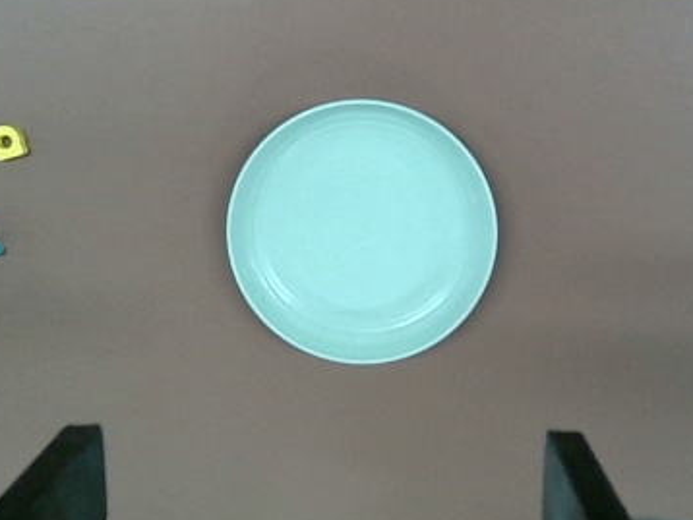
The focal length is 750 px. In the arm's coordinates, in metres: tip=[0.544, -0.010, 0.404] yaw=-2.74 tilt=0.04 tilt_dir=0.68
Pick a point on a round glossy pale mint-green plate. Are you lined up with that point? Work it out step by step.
Round glossy pale mint-green plate: at (361, 234)
Where the gripper would land: (380, 186)
Gap right in the picture ≈ -0.016 m
Gap up in the picture ≈ -0.037 m
Picture right, in the arm's axes = (cos(yaw), sin(yaw)) = (cos(-2.74), sin(-2.74)) = (-0.920, -0.391)
Picture up, in the arm's axes = (-sin(yaw), cos(yaw)) = (0.391, -0.920)
Move = gap right × picture right + gap up × picture up = -0.016 × (-0.920, -0.391) + (-0.037) × (0.391, -0.920) = (0.000, 0.040) m
Target = tip + move = (0.544, -0.010) + (0.000, 0.040) = (0.544, 0.030) m
Length of the move = √(0.000² + 0.040²) = 0.040 m
Lined up (within 0.02 m)? 0.040 ≥ 0.02, so no
